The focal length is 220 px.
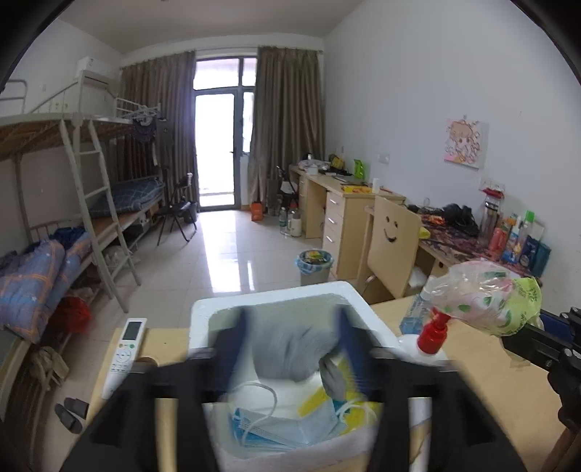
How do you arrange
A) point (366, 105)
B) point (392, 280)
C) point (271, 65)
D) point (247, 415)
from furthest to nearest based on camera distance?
point (271, 65) → point (366, 105) → point (392, 280) → point (247, 415)

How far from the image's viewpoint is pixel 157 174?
2753 mm

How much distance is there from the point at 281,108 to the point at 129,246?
2.79 m

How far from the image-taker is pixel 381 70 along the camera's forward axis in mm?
1485

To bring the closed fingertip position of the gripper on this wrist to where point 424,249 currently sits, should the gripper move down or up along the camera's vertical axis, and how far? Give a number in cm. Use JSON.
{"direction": "up", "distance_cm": 4.8}

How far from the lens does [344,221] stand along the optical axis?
5.228 ft

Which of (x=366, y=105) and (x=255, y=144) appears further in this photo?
(x=255, y=144)

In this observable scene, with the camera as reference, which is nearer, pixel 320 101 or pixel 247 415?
pixel 247 415

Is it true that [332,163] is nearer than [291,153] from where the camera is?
Yes

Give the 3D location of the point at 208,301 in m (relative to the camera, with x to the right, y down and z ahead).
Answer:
(-0.085, 0.049, 0.213)

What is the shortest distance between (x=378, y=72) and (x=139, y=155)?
3.38 m

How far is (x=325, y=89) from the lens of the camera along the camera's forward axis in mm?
2754

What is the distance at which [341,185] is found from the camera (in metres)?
1.79

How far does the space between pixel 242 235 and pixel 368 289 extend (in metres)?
1.75

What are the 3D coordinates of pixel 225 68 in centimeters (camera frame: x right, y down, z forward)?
(-104.9, -289.9, 249.3)

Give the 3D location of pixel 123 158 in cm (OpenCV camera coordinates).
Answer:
(-267.4, -150.6, 256.0)

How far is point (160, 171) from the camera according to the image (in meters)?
2.72

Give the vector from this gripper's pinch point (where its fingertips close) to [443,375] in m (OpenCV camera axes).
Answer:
(0.058, 0.012, -0.069)

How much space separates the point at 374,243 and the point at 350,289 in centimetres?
97.1

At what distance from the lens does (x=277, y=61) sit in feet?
8.03

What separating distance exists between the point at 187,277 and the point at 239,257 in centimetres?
55.4

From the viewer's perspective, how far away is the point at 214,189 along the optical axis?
132.59 inches

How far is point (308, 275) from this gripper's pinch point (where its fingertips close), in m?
1.45

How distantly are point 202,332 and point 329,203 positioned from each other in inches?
68.20

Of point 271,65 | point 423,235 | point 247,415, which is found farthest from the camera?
point 271,65

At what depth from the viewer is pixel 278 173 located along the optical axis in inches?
121.47

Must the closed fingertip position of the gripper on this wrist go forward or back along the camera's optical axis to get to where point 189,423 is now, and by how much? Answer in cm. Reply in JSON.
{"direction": "back", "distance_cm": 8.4}
